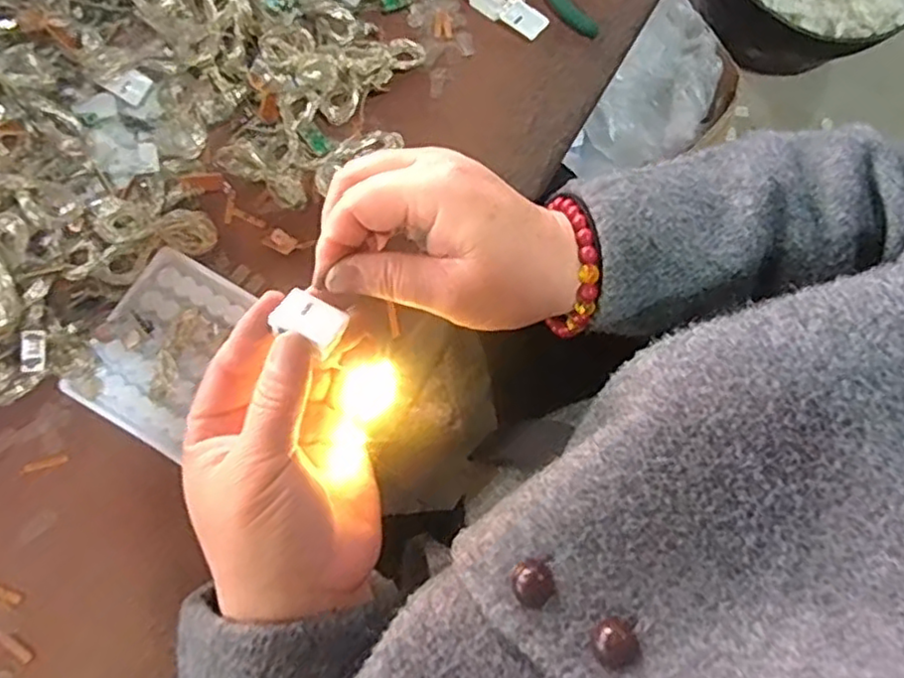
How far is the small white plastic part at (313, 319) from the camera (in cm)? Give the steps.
Opposite edges: (279, 304), (341, 339)
Physical size ≈ 2.9 cm
Apparent size = √((341 - 279)² + (339 - 304)²) = 71 px
Focal length ≈ 680 px
Distance = focal length × physical size / apparent size = 680 × 2.9 / 71 = 27.8 cm
